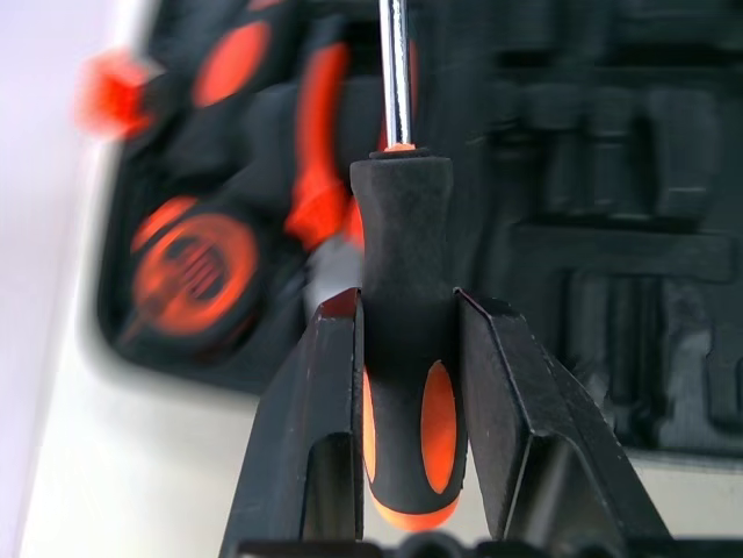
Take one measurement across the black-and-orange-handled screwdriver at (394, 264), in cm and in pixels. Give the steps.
Real size ≈ 1.6 cm
Edges: (364, 266), (445, 263)
Apparent size = √((445 − 364)² + (266 − 263)²) = 81 px
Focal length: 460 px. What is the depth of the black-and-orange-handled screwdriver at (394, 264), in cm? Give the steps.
Distance from the camera = focal length × real size / apparent size = 460 × 1.6 / 81 = 9.1 cm
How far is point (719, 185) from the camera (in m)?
0.15
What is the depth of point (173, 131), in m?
0.19
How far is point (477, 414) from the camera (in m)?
0.08
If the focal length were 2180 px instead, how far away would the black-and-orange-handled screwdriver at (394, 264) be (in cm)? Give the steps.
Distance from the camera = focal length × real size / apparent size = 2180 × 1.6 / 81 = 43.1 cm
